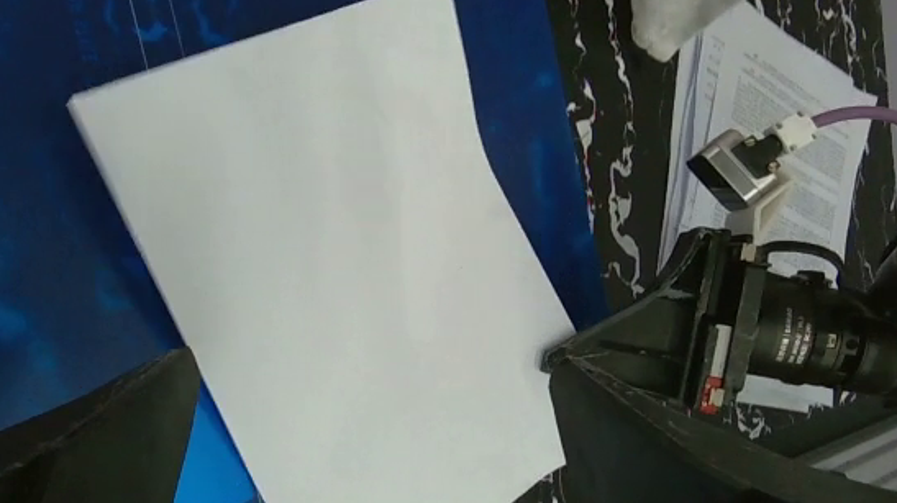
Robot, how far are your fingertips from the sheet near (359, 295)? 199 mm
